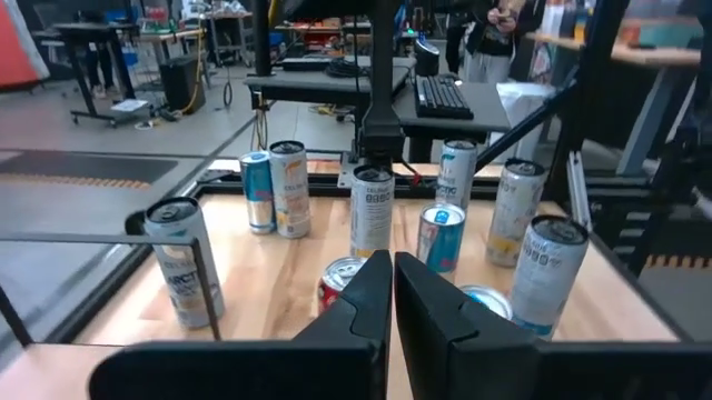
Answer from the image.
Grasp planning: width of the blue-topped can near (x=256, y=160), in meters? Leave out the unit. 0.046
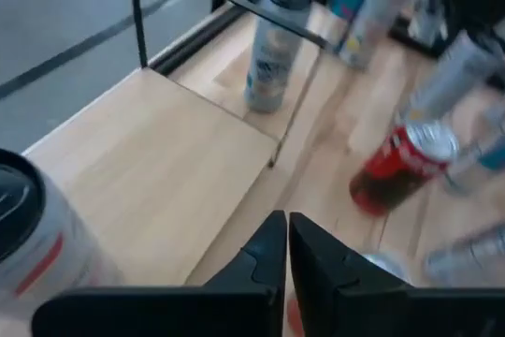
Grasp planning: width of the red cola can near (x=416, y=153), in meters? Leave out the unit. 0.059
